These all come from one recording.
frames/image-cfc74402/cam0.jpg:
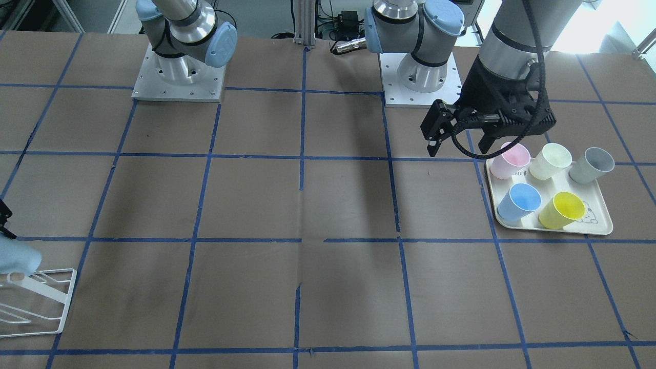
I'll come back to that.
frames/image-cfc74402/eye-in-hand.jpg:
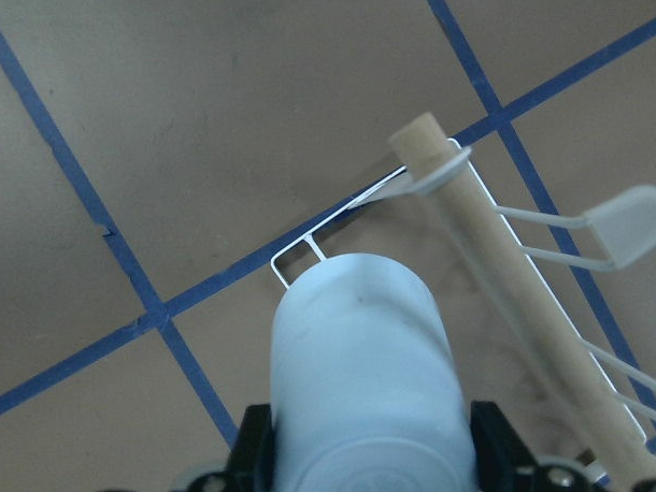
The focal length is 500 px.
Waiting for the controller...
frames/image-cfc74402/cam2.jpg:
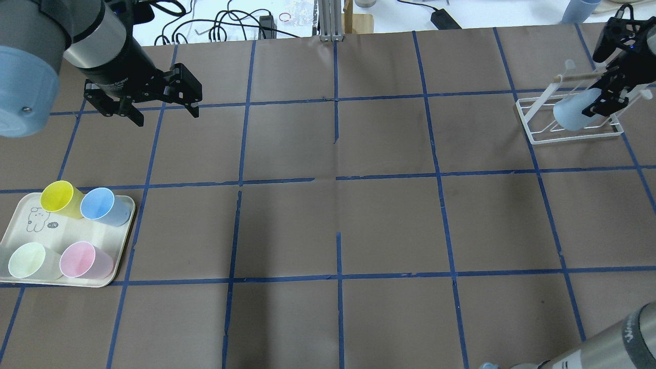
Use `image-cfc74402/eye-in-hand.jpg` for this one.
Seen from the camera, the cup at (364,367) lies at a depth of 14 cm.
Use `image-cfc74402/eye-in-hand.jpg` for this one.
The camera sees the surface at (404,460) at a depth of 13 cm.
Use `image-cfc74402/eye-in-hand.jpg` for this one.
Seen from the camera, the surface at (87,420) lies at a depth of 30 cm.
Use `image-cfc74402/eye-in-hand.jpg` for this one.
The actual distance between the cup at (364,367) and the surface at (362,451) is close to 2 cm.
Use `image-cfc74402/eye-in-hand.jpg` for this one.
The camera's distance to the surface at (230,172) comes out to 30 cm.
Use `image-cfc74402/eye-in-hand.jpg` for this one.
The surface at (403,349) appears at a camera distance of 15 cm.
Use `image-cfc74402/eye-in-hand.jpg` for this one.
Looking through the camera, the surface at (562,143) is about 31 cm away.
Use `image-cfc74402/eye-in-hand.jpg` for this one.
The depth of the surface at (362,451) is 12 cm.
